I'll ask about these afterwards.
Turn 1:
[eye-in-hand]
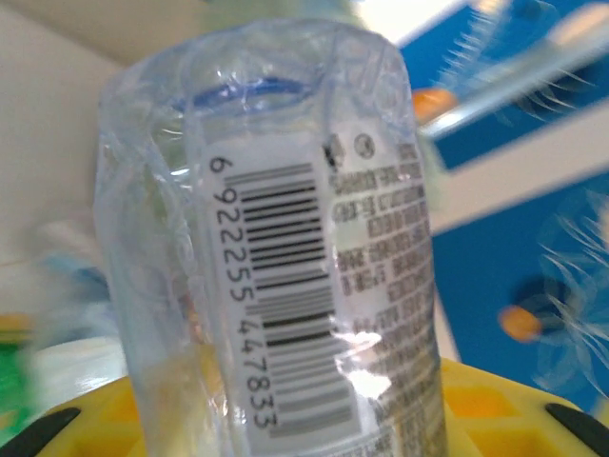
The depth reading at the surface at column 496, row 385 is 6.9 cm.
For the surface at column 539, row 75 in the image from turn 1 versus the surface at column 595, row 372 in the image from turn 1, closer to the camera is the surface at column 595, row 372 in the image from turn 1.
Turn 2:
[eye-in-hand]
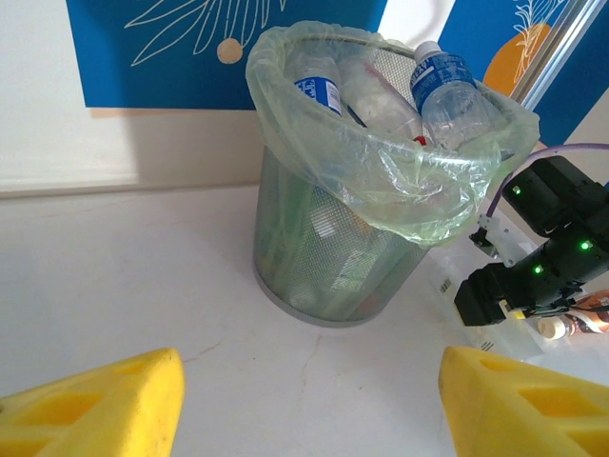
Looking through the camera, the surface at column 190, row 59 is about 50.4 cm away.
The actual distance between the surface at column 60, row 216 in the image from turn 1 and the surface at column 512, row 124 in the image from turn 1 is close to 81.1 cm.
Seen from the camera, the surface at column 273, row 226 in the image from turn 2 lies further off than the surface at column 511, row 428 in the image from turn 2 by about 35.1 cm.
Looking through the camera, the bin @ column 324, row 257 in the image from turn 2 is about 38.6 cm away.
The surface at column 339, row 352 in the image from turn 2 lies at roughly 45.9 cm from the camera.
